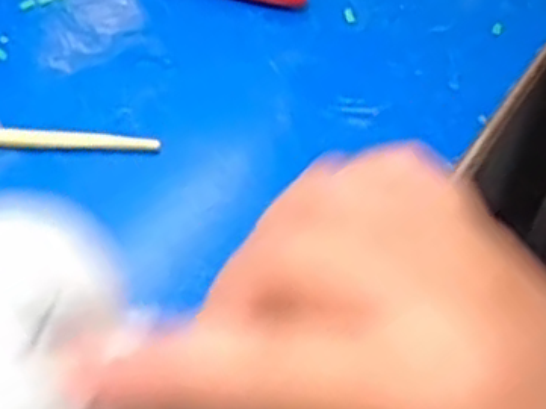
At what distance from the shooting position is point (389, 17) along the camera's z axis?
395 millimetres

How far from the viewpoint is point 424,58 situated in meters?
0.382

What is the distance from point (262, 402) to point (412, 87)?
0.701ft

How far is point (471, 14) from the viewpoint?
1.312ft

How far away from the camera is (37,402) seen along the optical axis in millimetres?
184

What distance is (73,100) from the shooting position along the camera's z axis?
0.352 m

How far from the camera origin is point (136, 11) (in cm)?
38.6

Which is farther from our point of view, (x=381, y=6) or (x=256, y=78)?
(x=381, y=6)

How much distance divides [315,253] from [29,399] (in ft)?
0.214

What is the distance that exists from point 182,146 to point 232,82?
3.7cm

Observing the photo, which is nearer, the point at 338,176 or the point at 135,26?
the point at 338,176

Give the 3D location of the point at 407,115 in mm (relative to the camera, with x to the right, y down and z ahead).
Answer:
(53, -35, 360)

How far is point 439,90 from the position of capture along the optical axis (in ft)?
1.215

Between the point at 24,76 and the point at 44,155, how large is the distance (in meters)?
0.043

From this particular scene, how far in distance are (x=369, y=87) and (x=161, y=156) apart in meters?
0.090

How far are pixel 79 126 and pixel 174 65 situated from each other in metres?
0.048

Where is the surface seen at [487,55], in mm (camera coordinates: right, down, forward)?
(91, -63, 385)

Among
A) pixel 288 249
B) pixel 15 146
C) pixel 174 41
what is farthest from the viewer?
pixel 174 41

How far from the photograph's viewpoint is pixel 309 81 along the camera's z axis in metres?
0.367

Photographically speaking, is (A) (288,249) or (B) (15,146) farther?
(B) (15,146)

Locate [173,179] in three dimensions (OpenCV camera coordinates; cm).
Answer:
(-3.6, -0.9, 33.4)

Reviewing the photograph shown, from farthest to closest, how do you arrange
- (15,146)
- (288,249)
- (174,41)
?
(174,41) → (15,146) → (288,249)

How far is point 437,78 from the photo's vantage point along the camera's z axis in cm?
37.5
